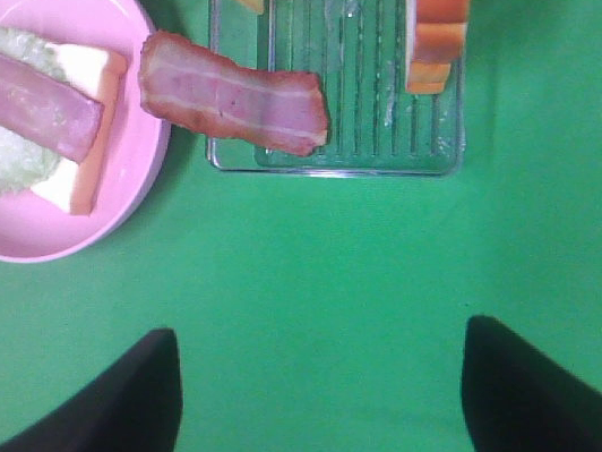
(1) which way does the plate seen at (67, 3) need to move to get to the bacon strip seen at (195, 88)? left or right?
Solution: right
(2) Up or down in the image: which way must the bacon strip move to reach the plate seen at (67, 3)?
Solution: up
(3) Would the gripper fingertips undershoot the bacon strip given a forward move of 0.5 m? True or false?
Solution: false
